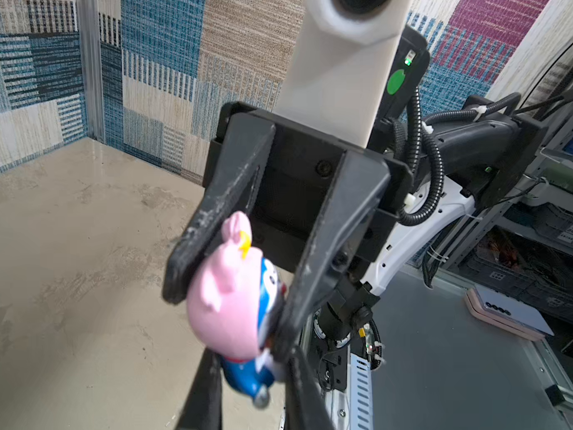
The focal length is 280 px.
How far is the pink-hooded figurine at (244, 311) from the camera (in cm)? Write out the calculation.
True span ≈ 2.6 cm
Endpoints: (198, 337), (285, 289)
Span in the image = √((285 − 198)² + (337 − 289)²) = 99 px
Distance from the camera = focal length × true span / span in the image = 280 × 2.6 / 99 = 7.4 cm
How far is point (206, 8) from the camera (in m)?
0.618
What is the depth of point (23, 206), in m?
0.567
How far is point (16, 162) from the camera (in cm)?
66.9
